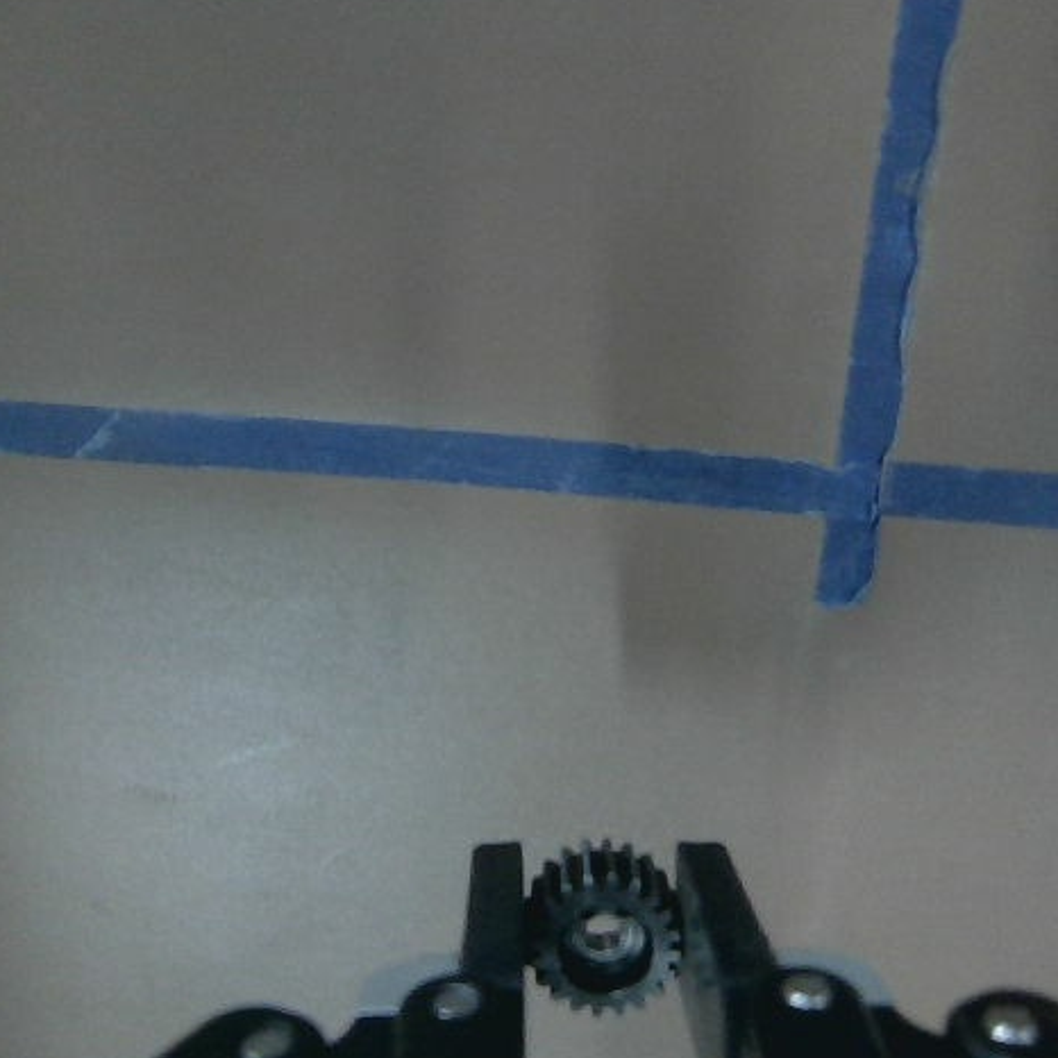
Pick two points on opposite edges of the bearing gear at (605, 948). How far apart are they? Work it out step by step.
Physical span ≈ 2.3 cm
Edges: (594, 846), (612, 1009)
Span in pixels = √((612 - 594)² + (1009 - 846)²) = 164 px
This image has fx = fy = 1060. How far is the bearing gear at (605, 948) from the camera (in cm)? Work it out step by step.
Depth = focal length × physical span / span in pixels = 1060 × 2.3 / 164 = 14.9 cm
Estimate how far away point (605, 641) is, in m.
0.201
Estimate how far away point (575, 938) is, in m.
0.158
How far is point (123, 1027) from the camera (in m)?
0.228
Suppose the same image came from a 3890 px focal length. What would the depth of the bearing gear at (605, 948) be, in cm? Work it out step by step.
Depth = focal length × physical span / span in pixels = 3890 × 2.3 / 164 = 54.6 cm
